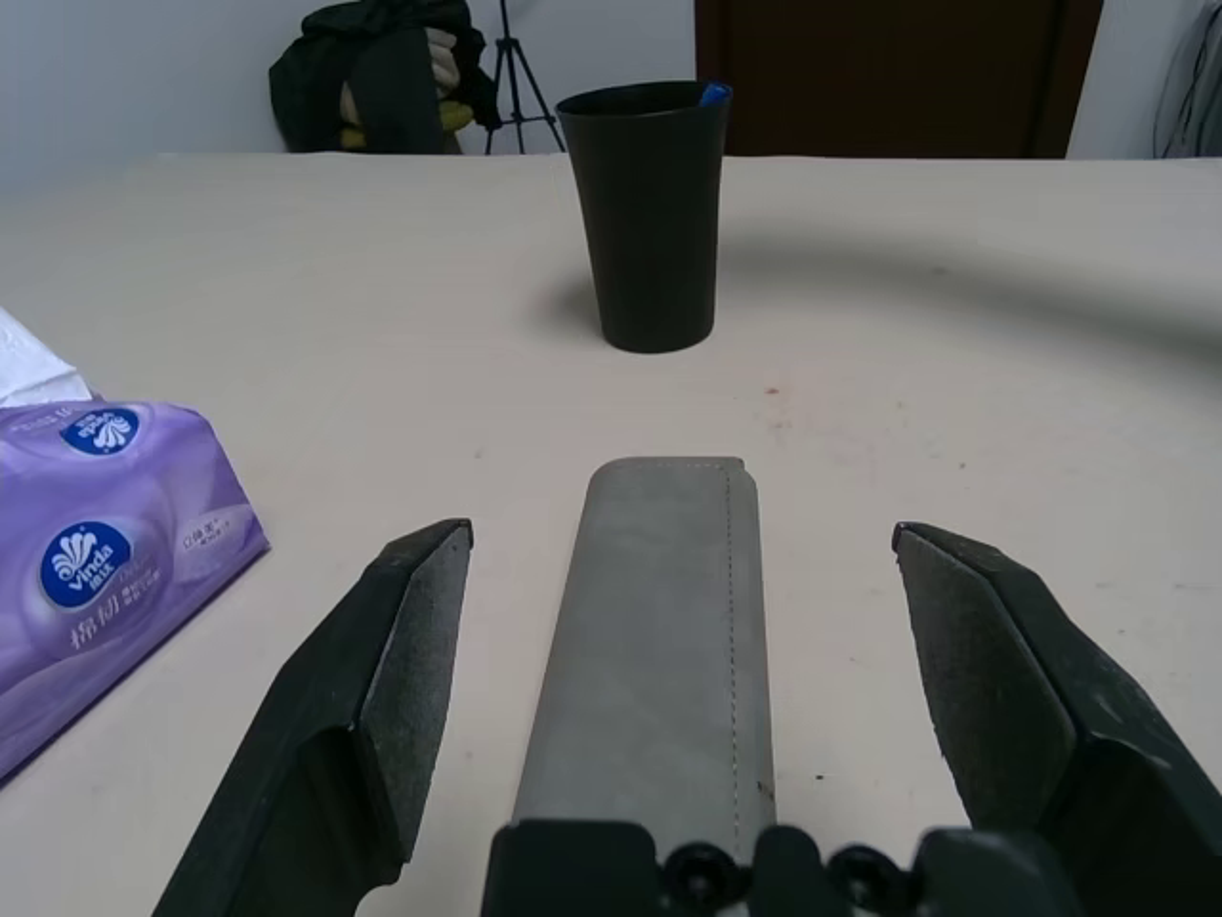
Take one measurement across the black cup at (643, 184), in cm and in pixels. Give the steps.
True size ≈ 13.5 cm
Edges: (643, 85), (643, 352)
Apparent size = 352 − 85 = 267 px
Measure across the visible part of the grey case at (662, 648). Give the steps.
True size ≈ 5.7 cm
Edges: (556, 625), (766, 672)
Apparent size = √((766 − 556)² + (672 − 625)²) = 215 px
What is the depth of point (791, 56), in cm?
203.0
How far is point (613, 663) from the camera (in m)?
0.191
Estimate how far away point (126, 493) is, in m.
0.228
